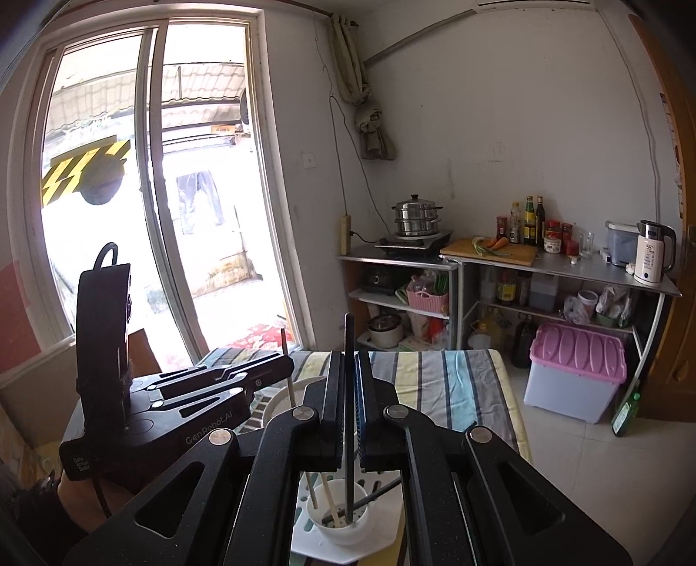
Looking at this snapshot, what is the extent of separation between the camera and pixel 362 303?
1825 millimetres

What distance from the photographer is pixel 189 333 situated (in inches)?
46.25

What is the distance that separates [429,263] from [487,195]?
606 millimetres

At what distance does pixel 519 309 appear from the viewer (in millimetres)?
1231

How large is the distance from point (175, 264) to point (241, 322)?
5.078ft

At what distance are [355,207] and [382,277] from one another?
476mm

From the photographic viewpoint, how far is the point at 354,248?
1.69 metres

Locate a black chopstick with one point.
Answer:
[349, 418]

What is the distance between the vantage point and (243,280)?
3.57 metres

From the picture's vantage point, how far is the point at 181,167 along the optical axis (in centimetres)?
240.0

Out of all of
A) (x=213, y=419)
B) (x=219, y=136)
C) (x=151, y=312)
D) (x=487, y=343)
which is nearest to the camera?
(x=213, y=419)

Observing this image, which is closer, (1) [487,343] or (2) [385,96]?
(1) [487,343]

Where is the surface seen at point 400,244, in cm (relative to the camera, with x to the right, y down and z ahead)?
(28.2, -24.6, 134.6)

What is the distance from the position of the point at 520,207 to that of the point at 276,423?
1575mm

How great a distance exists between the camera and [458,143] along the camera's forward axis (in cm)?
131.6

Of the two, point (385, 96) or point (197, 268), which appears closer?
point (385, 96)

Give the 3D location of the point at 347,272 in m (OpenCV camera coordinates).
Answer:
(0.012, -0.126, 1.694)

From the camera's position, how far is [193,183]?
243.4 cm
